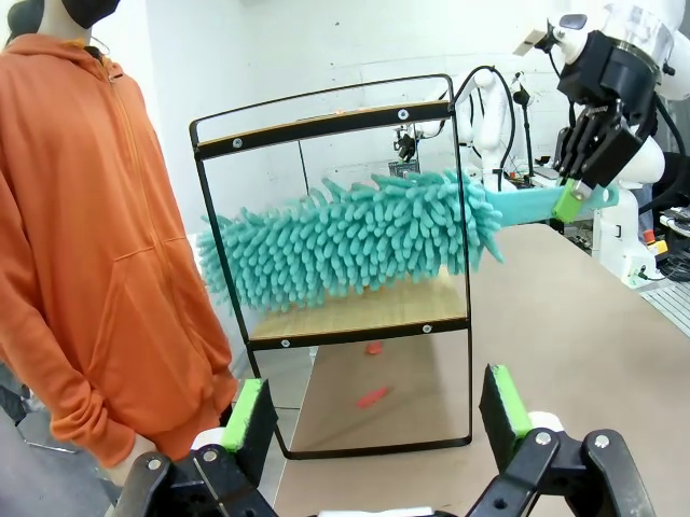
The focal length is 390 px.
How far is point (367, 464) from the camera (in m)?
0.376
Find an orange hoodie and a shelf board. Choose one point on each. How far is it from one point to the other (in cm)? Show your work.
Orange hoodie: at (111, 333), depth ≈ 44.0 cm
Shelf board: at (399, 309), depth ≈ 35.5 cm
Gap across the image ≈ 35.7 cm
Depth gap = 44.0 - 35.5 = 8.5 cm
Straight-line distance = √(gap across the image² + depth gap²) = √(35.7² + 8.5²) = 36.7 cm
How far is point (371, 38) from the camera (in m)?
3.114
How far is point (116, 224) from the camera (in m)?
0.447
